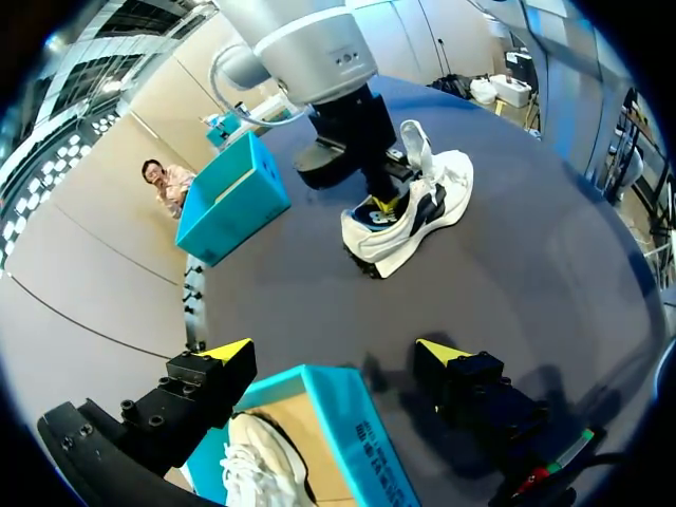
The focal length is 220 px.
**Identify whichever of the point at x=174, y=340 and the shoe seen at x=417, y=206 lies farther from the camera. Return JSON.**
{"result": "point at x=174, y=340"}

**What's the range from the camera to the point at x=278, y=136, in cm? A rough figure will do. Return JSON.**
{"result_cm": 83}

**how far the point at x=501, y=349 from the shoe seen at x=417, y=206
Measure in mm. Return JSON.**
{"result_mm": 235}

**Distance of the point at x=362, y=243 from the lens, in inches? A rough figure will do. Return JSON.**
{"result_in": 12}

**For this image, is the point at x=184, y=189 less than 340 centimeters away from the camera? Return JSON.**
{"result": true}

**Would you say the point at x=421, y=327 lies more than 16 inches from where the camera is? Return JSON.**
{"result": false}

